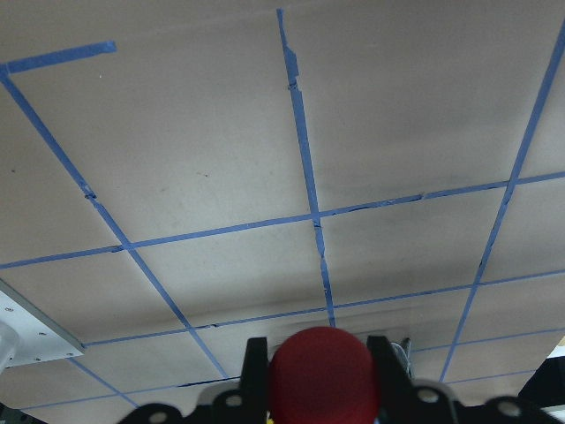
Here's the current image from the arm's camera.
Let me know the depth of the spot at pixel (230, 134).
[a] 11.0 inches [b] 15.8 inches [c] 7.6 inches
b
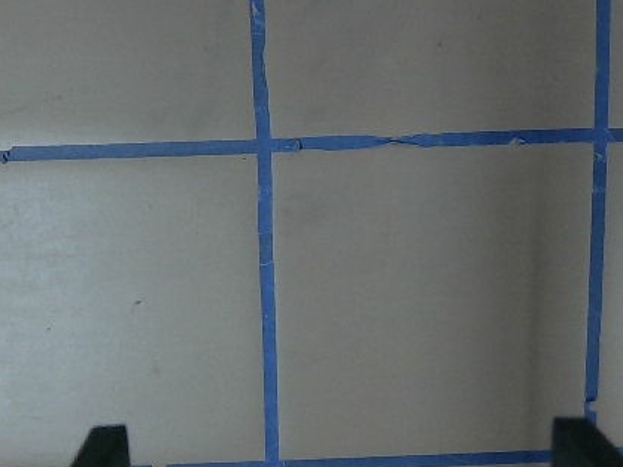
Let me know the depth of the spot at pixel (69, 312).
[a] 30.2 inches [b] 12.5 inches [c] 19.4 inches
c
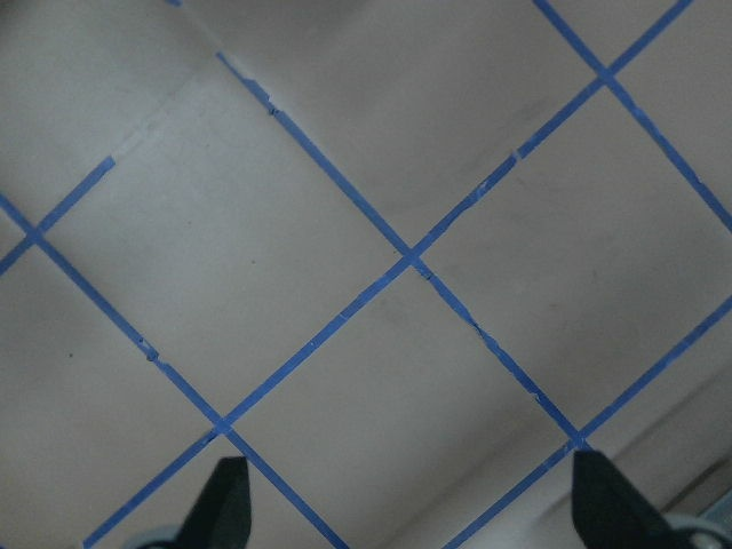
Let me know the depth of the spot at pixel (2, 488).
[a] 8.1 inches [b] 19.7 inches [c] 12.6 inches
b
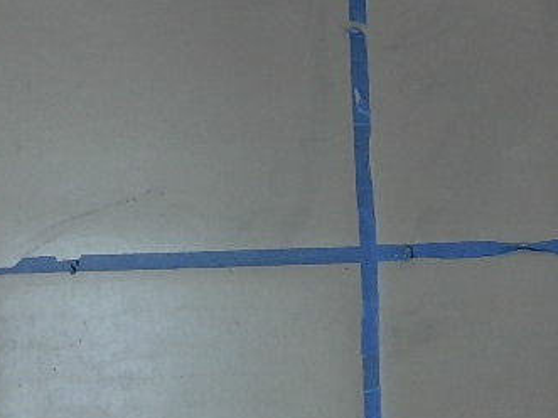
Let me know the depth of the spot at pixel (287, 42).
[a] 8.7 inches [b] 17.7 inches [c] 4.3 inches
b
